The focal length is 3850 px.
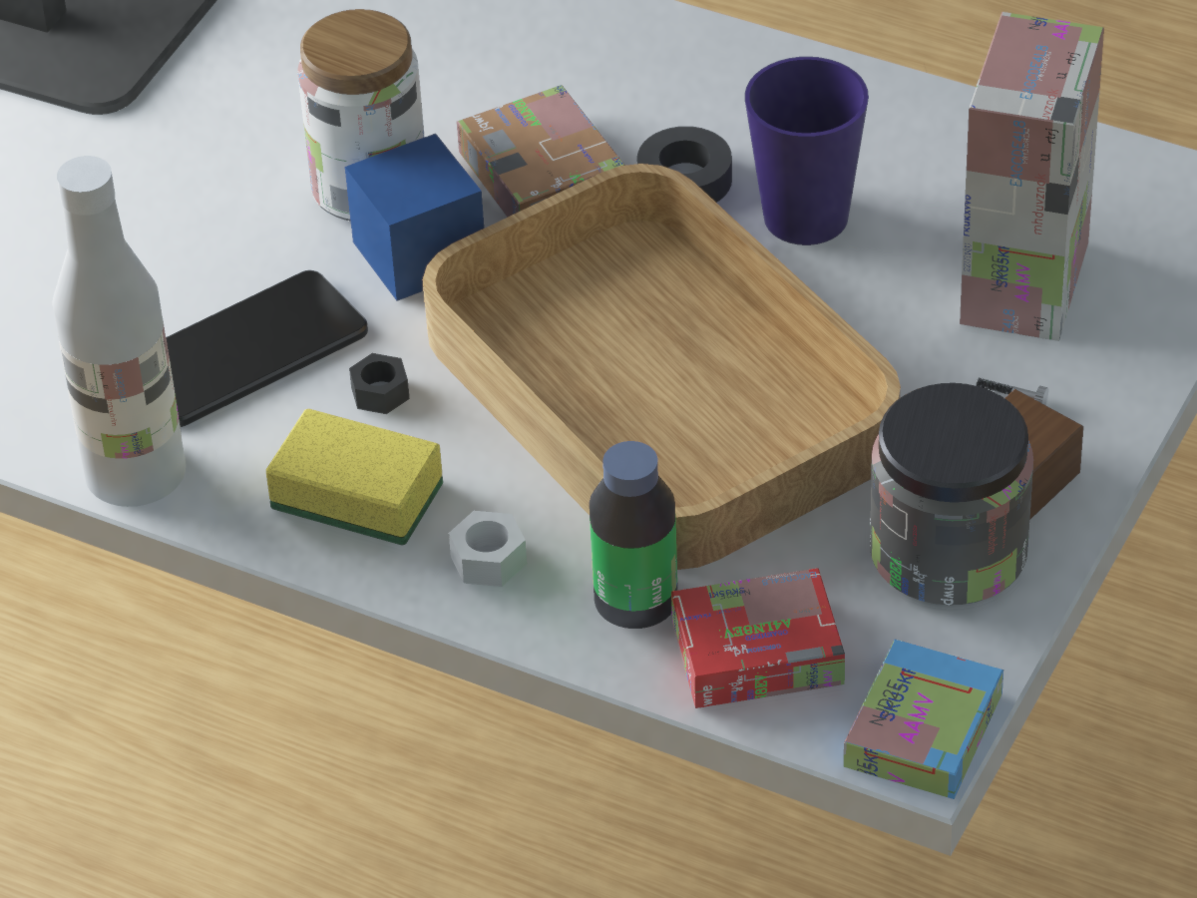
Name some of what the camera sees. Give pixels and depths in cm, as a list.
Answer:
- box [1029,175]: 223.1 cm
- bolt [1007,389]: 227.7 cm

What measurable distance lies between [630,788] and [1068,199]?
878 mm

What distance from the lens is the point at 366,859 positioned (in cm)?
293.2

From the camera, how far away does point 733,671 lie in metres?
2.105

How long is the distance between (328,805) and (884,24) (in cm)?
104.8

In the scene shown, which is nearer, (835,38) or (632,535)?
(632,535)

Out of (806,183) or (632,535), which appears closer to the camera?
(632,535)

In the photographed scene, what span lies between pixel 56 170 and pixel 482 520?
441mm

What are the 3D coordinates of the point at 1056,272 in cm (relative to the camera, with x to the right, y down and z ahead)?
(27.1, -10.4, 227.8)

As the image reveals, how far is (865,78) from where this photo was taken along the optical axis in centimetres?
249.7

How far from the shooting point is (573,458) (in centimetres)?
221.2

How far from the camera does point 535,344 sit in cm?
232.7

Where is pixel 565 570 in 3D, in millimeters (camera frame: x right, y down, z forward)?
(-19, 69, 2199)

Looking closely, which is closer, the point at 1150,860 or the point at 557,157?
the point at 557,157

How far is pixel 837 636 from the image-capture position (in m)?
2.120

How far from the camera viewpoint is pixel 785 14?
363.3 centimetres

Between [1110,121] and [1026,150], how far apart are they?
1.314 metres

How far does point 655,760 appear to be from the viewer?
2.991 m
